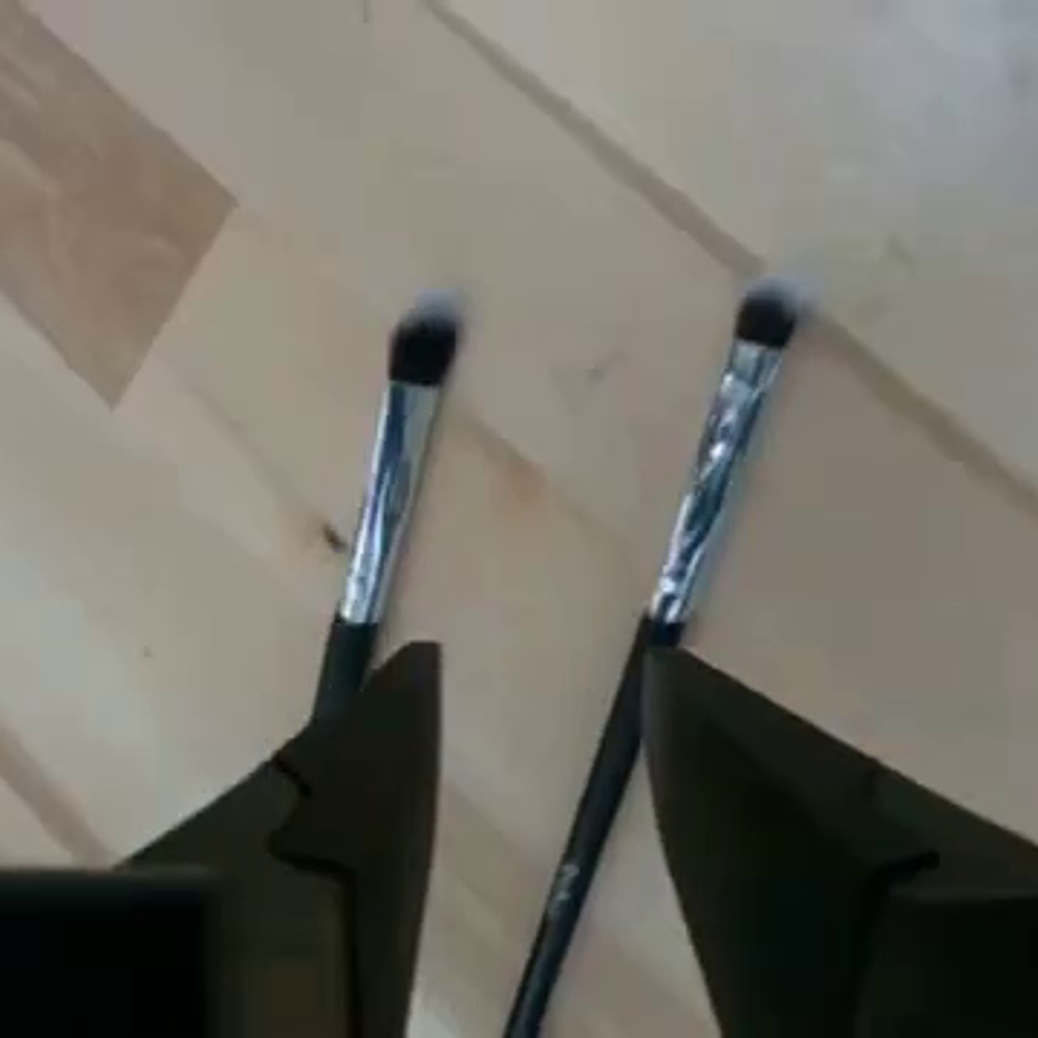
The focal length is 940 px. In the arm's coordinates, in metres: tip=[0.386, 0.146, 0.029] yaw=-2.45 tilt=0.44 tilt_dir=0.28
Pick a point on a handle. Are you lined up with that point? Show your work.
Handle: at (606, 782)
Going straight down, the gripper lands at: (622, 604)
Error right in the picture ≈ -0.001 m
Error up in the picture ≈ -0.029 m
Picture right, in the arm's axes = (cos(yaw), sin(yaw)) = (cos(-2.45), sin(-2.45)) = (-0.770, -0.638)
Picture up, in the arm's axes = (-sin(yaw), cos(yaw)) = (0.638, -0.770)
Move = error right × picture right + error up × picture up = -0.001 × (-0.770, -0.638) + (-0.029) × (0.638, -0.770) = (-0.018, 0.023) m
Goal = tip + move = (0.386, 0.146) + (-0.018, 0.023) = (0.368, 0.169) m
Length of the move = √((-0.018)² + 0.023²) = 0.029 m
Lined up (within 0.02 m)? 0.029 ≥ 0.02, so no
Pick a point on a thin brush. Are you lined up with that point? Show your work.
Thin brush: at (774, 304)
Going straight down, the gripper lands at: (622, 604)
Error right in the picture ≈ 0.019 m
Error up in the picture ≈ 0.044 m
Picture right, in the arm's axes = (cos(yaw), sin(yaw)) = (cos(-2.45), sin(-2.45)) = (-0.770, -0.638)
Picture up, in the arm's axes = (-sin(yaw), cos(yaw)) = (0.638, -0.770)
Move = error right × picture right + error up × picture up = 0.019 × (-0.770, -0.638) + 0.044 × (0.638, -0.770) = (0.013, -0.046) m
Goal = tip + move = (0.386, 0.146) + (0.013, -0.046) = (0.399, 0.100) m
Length of the move = √(0.013² + (-0.046)²) = 0.048 m
Lined up (within 0.02 m)? 0.048 ≥ 0.02, so no
